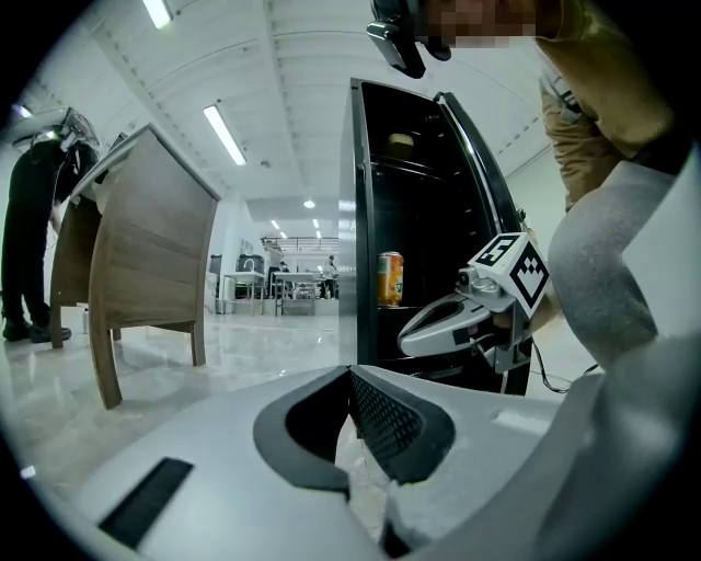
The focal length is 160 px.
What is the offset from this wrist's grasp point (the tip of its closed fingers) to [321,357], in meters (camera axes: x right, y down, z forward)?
(-0.142, 0.334, 0.670)

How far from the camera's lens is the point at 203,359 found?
53.3 centimetres

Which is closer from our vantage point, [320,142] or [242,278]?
[320,142]

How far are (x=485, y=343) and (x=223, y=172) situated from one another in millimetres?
4339

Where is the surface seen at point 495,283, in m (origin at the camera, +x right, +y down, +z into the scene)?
(0.157, 0.003, 0.143)

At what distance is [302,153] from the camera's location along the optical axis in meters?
2.52

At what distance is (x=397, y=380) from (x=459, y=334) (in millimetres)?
99

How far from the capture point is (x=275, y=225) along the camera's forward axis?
3810 mm

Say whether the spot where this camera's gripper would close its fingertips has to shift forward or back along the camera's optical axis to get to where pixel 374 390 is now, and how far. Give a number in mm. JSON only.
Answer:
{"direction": "back", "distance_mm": 33}

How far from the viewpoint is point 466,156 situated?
1.183 feet

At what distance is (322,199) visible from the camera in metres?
3.78

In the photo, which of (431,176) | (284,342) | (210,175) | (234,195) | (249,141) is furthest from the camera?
(234,195)

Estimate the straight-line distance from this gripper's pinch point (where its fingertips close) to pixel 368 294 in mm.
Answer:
166

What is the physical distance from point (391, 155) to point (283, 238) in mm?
3822

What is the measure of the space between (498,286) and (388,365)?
251mm

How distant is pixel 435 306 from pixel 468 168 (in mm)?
463

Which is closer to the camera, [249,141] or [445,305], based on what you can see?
[445,305]

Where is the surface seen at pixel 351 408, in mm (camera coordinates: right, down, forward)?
(2, 84, 93)

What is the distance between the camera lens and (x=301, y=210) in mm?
3791

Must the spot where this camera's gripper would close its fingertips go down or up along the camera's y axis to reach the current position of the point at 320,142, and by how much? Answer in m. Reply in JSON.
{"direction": "up", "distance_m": 2.395}

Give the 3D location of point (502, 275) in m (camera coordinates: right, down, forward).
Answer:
(0.154, -0.005, 0.131)

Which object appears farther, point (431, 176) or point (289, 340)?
point (289, 340)

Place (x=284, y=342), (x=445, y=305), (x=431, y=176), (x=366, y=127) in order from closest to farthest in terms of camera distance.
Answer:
(x=445, y=305) → (x=366, y=127) → (x=431, y=176) → (x=284, y=342)

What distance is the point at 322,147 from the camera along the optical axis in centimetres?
242.0

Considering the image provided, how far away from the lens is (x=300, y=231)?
12.685 feet

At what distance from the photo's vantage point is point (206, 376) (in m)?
0.44

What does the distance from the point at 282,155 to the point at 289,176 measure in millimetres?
569
